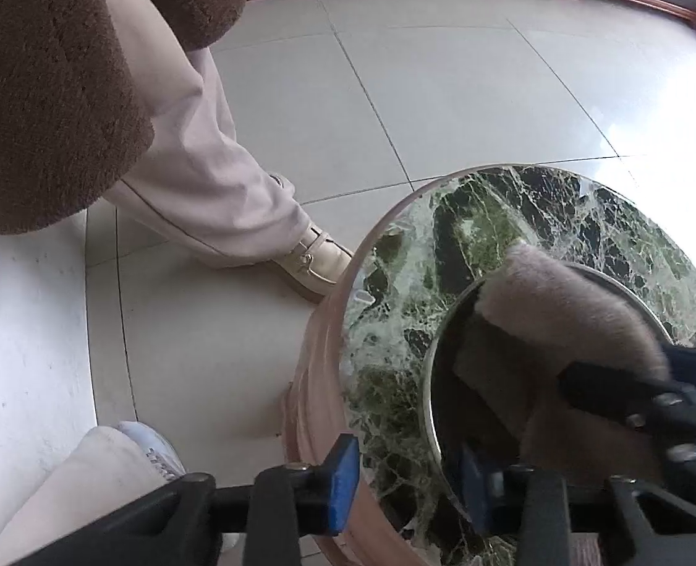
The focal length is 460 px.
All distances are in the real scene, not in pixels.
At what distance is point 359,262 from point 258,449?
0.493 metres

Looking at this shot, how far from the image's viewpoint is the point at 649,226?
283 millimetres

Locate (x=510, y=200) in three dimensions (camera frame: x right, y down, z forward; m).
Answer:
(0.102, -0.055, 0.280)

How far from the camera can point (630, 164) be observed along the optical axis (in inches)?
38.61

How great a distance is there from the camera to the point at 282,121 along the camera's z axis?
96.0 cm

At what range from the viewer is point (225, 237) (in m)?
0.620

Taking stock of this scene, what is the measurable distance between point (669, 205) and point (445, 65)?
0.668m

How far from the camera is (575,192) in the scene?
290 millimetres

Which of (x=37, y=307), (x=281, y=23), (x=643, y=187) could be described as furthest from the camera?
(x=281, y=23)

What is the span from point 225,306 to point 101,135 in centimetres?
43.1

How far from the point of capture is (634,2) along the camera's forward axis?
150.7 cm

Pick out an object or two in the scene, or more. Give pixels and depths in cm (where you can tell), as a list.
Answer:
- round green marble stand (458, 237): 26.4 cm
- cloth (557, 311)
- shoe (318, 268): 74.8 cm
- shiny steel bowl (441, 367)

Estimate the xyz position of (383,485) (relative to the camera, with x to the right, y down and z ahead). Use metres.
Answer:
(0.015, 0.092, 0.196)

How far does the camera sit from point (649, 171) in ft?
3.215

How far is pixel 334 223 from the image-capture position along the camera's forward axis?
2.753ft

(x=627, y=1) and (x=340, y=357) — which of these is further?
(x=627, y=1)

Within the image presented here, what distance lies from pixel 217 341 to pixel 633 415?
677 mm

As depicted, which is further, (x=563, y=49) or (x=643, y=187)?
(x=563, y=49)
